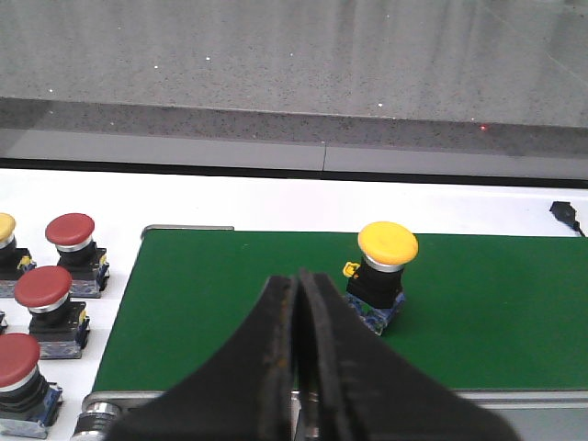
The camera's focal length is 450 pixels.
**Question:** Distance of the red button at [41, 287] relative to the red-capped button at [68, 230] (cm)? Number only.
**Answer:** 6.3

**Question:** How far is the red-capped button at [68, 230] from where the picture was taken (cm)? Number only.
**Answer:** 38.0

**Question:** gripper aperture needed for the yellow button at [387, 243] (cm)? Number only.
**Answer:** 3.9

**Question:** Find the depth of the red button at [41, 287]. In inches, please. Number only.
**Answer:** 13.0

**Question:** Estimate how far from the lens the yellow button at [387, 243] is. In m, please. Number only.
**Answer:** 0.290

